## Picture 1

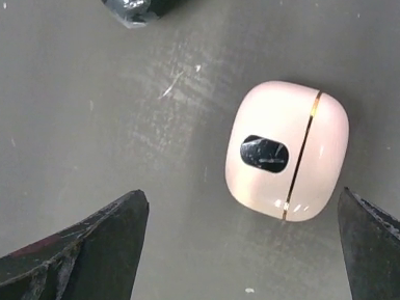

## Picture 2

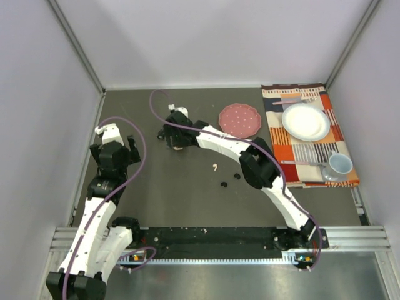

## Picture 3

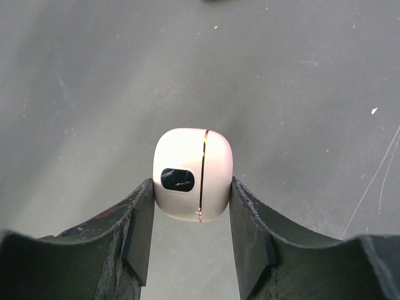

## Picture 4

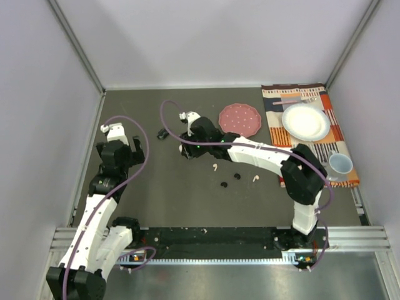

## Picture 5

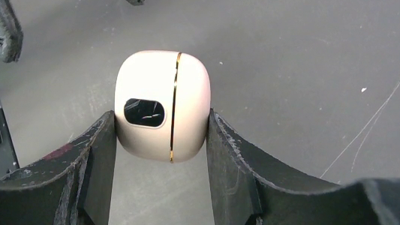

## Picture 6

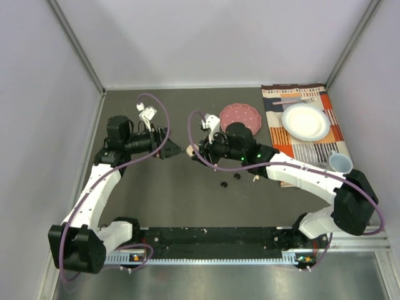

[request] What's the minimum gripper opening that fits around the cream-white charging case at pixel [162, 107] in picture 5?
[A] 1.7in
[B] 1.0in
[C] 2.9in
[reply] A
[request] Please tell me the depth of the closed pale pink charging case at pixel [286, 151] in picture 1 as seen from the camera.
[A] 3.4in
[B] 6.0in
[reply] B
